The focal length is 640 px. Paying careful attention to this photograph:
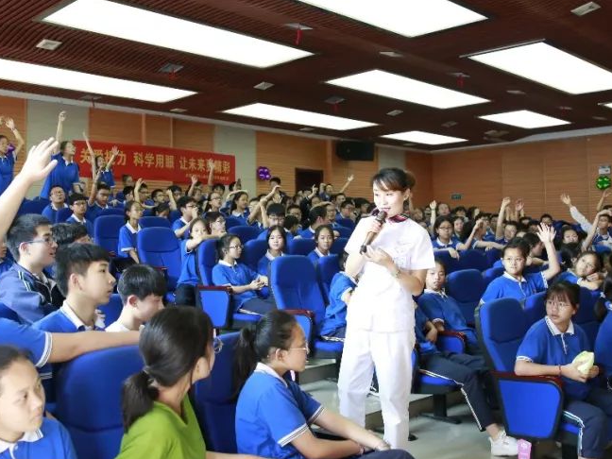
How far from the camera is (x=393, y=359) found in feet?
10.1

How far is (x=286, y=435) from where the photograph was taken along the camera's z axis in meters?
2.24

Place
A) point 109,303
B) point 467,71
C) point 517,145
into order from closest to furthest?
point 109,303 → point 467,71 → point 517,145

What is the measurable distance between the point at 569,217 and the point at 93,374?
16663 mm

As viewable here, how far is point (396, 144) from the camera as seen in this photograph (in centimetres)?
1767

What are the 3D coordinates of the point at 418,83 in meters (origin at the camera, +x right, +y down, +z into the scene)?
(1.82, -2.38, 10.53)

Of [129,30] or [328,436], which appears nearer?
[328,436]

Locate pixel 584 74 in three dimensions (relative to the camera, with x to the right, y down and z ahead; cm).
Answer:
(423, -238, 1010)

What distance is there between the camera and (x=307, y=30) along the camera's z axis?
7.53 m

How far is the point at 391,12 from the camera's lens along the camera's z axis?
7.04 m

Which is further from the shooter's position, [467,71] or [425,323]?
[467,71]

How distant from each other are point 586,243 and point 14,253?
20.0ft

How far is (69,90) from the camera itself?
34.0 feet

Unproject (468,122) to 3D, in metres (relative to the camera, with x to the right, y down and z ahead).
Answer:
(3.58, -2.38, 14.45)

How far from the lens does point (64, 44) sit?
7.78 meters

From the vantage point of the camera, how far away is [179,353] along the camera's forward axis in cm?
186

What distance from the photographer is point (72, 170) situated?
8212mm

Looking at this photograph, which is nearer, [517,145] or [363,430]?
[363,430]

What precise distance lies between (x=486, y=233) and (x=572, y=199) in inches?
266

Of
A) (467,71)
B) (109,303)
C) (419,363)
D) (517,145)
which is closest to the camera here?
(109,303)

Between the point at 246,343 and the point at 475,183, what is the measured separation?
17215mm

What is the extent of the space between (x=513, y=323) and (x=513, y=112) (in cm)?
1032

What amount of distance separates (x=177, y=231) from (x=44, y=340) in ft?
16.7
